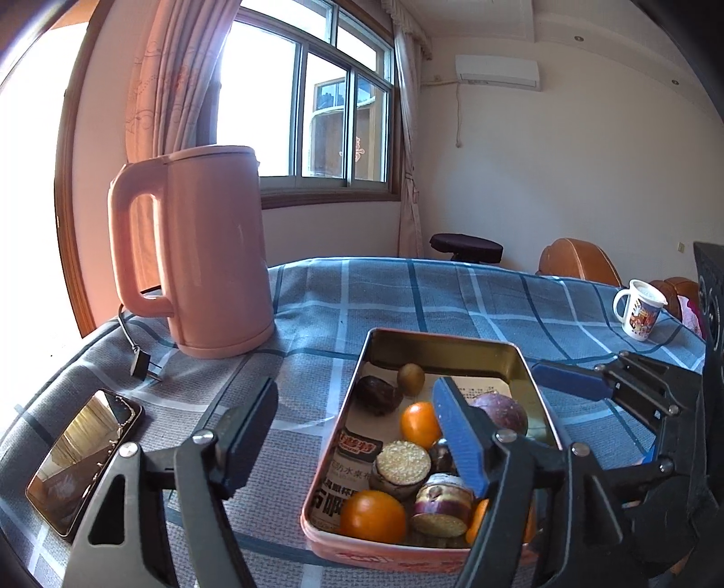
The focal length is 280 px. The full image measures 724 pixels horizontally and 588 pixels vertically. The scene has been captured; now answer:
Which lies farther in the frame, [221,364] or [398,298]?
[398,298]

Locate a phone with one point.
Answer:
(84, 457)

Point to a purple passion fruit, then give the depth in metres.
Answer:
(500, 410), 0.161 metres

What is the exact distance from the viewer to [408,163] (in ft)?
7.06

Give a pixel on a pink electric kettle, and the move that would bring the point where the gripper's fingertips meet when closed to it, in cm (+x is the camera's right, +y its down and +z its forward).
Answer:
(199, 253), offset (-15.8, -9.2, 11.8)

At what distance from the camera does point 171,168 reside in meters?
0.20

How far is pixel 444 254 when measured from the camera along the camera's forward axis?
2.33 metres

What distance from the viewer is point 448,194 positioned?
2.34 meters

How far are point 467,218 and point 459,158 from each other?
579mm

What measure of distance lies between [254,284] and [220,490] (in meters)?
0.27

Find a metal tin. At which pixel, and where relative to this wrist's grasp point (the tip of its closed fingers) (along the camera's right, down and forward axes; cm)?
(444, 344), offset (8.5, -0.2, 12.0)

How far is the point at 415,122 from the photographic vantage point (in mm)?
1936

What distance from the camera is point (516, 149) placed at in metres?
1.83

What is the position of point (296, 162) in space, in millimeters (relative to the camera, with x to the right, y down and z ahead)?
(-304, -781, 1295)

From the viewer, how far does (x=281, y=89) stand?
1.07m

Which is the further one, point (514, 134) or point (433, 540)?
point (514, 134)

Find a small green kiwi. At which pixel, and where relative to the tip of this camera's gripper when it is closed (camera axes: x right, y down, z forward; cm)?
(411,379), offset (5.0, 2.6, 10.5)

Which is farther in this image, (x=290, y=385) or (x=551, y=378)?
(x=290, y=385)

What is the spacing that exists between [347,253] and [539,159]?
1.92 m

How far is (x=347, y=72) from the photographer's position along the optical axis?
139.9cm

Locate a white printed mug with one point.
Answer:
(640, 310)

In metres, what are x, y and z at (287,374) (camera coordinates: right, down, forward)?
(-0.066, 0.064, 0.265)

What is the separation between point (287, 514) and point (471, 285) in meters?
0.40
